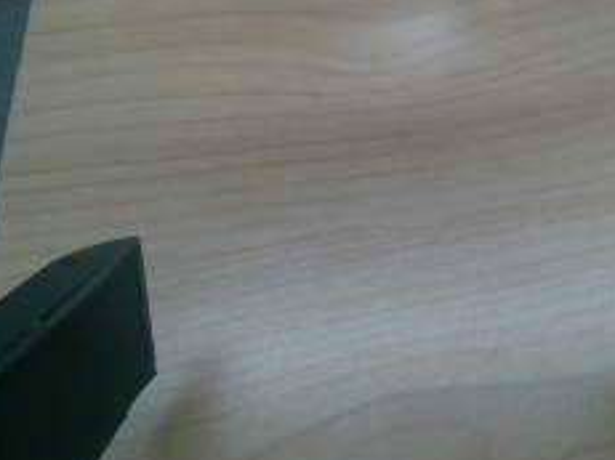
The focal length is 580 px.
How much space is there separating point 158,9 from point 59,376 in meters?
0.120

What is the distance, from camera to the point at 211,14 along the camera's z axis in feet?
0.522

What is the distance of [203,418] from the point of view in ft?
0.354

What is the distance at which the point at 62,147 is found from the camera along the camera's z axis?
140 millimetres

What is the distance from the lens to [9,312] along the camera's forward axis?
7.1 centimetres

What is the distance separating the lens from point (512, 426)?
0.102m

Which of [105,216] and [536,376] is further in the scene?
[105,216]

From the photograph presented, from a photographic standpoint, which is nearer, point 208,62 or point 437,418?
point 437,418

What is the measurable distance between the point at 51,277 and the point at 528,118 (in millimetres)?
108

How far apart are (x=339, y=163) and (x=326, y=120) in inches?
0.51

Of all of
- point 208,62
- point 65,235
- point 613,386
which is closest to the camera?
point 613,386

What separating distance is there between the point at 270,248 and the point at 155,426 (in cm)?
4.0

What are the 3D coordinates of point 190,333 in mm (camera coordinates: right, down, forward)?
(-22, 20, 116)

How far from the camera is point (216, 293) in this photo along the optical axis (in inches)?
4.71

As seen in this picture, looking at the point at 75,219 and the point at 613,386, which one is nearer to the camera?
the point at 613,386

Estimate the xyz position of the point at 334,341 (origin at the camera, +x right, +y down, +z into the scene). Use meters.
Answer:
(0.006, 0.022, 0.113)

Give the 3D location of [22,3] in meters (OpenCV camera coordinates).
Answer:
(-0.544, -0.438, 1.174)

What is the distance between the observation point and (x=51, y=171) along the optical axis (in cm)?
13.8

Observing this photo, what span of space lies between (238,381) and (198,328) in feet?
0.045

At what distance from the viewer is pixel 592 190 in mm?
124

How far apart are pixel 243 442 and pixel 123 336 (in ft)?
0.116

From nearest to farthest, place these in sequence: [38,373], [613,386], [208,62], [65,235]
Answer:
[38,373]
[613,386]
[65,235]
[208,62]

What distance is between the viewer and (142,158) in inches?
5.41
